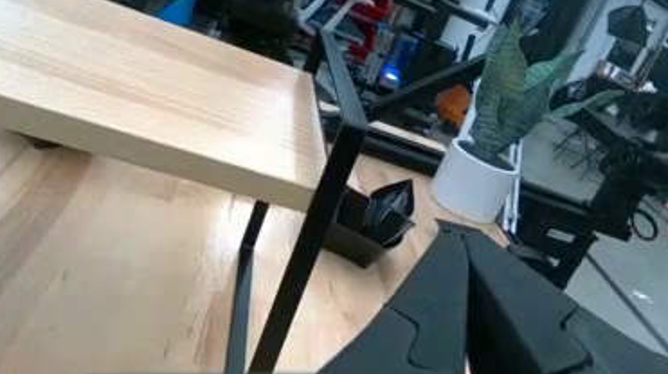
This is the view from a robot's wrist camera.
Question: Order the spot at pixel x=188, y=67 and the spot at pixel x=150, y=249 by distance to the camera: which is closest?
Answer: spot at pixel x=188, y=67

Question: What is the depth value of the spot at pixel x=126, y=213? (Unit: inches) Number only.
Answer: 18.0

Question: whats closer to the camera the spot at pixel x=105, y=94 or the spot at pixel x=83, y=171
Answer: spot at pixel x=105, y=94

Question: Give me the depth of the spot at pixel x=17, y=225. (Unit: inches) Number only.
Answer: 15.8

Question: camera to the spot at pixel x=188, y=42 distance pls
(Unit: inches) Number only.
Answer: 14.8

